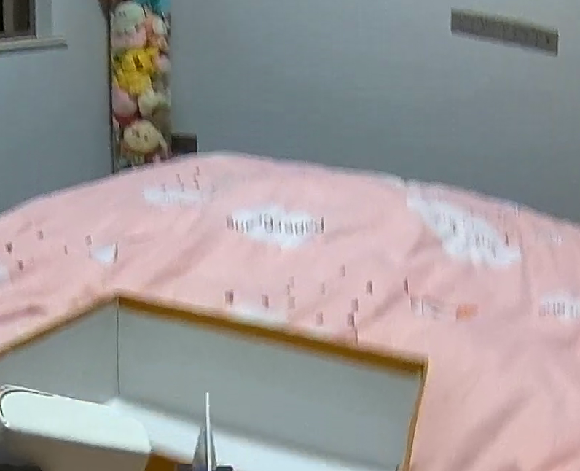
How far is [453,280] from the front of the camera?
829 millimetres

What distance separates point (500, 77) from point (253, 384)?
190.7 cm

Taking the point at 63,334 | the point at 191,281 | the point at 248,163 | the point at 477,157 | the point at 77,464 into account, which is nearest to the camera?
the point at 77,464

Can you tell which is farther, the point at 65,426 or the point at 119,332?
the point at 119,332

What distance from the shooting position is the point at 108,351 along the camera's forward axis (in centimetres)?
50.4

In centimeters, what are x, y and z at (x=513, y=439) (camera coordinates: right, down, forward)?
(20.5, 16.9, 43.5)

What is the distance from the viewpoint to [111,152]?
244.2cm

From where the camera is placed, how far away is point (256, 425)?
0.484m

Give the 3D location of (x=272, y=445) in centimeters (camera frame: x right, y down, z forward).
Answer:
(-1.3, 19.2, 47.9)

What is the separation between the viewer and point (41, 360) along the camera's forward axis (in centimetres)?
40.2

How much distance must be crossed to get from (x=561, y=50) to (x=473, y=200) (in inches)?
43.75

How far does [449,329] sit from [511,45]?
175.6 cm

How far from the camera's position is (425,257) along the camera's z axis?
89.1cm

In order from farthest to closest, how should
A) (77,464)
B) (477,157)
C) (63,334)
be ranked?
(477,157) → (63,334) → (77,464)

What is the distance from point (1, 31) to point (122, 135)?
2.411 feet

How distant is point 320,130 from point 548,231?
1250 millimetres

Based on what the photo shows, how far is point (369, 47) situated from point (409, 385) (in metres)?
1.929

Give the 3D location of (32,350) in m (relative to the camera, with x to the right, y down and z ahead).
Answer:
(-0.202, 0.086, 0.389)

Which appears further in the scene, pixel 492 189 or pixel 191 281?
pixel 492 189

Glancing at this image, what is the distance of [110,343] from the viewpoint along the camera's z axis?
0.506 meters

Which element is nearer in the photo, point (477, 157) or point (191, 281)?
point (191, 281)

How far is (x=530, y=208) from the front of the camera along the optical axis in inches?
80.98

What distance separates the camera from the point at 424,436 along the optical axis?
1.508 feet
